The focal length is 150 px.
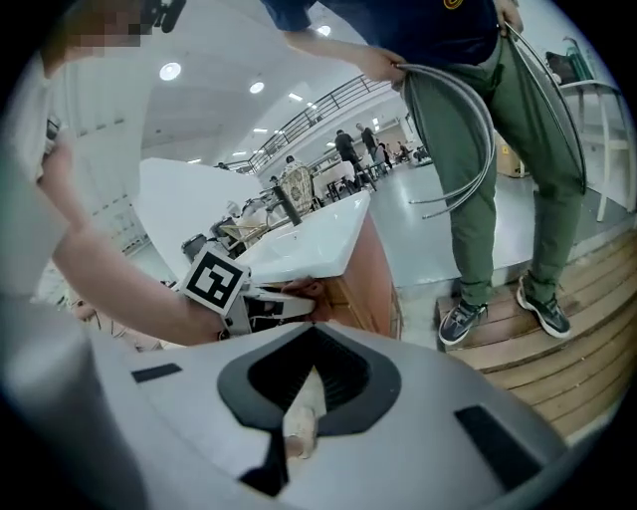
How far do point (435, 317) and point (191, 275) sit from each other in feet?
3.241

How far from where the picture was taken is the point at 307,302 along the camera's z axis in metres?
0.235

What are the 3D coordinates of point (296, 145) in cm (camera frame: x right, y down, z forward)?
(-84.4, -425.8, 519.3)

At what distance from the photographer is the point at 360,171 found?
2.758 m

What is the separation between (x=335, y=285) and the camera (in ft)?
0.757

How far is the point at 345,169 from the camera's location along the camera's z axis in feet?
8.161

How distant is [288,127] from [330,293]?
709.2 cm

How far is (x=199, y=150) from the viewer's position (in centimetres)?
383.8

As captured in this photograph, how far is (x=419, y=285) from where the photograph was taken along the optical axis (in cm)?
62.1

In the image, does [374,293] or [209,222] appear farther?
[209,222]

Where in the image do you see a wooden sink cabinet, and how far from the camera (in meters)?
(377, 282), 0.390 meters

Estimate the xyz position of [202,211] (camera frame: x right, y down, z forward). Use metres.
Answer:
(-2.906, -1.056, 3.197)

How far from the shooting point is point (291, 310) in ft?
0.710

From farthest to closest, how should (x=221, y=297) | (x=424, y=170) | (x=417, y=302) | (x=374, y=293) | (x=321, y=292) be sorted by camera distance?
(x=424, y=170), (x=417, y=302), (x=374, y=293), (x=321, y=292), (x=221, y=297)

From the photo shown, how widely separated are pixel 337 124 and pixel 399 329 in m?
6.050

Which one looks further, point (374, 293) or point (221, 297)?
point (374, 293)

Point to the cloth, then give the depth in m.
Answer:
(300, 292), 0.241 m

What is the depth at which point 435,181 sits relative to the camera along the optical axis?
5.717 feet

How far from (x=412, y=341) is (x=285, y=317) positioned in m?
0.772
